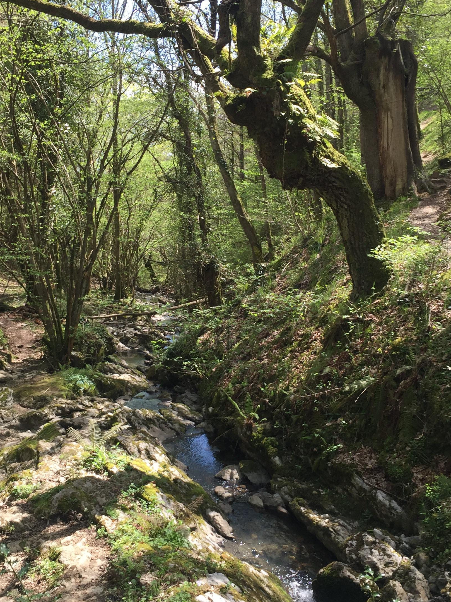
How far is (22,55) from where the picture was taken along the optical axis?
317 inches

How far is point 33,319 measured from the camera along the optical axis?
13603 millimetres

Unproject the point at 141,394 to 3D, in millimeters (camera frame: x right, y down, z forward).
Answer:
(-1843, 2046, 10376)

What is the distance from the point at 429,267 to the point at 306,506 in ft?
12.2

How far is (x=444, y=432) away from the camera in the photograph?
17.9 feet

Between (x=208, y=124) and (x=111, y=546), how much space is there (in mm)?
7101

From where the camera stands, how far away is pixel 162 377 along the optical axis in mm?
11452

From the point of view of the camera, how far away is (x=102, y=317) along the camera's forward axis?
12.1m

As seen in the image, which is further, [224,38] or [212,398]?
[212,398]

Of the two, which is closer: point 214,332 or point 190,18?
point 190,18

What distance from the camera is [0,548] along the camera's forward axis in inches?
121

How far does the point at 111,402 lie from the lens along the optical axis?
8504 millimetres

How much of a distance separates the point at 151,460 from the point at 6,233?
26.1 feet

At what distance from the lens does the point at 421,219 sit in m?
9.37

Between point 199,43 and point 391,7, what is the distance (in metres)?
4.24

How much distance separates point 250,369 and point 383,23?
6.60m

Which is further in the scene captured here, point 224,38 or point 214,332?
point 214,332

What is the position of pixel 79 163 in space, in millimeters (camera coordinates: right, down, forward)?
(-2891, -2715, 9425)

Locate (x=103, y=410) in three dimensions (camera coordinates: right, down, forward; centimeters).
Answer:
(-196, 176, 759)

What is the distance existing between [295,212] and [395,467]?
665 centimetres

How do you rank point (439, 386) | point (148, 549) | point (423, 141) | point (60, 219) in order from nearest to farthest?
1. point (148, 549)
2. point (439, 386)
3. point (60, 219)
4. point (423, 141)

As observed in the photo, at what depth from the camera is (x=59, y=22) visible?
28.7 ft

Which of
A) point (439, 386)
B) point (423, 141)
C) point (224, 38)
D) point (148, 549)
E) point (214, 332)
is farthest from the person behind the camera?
point (423, 141)
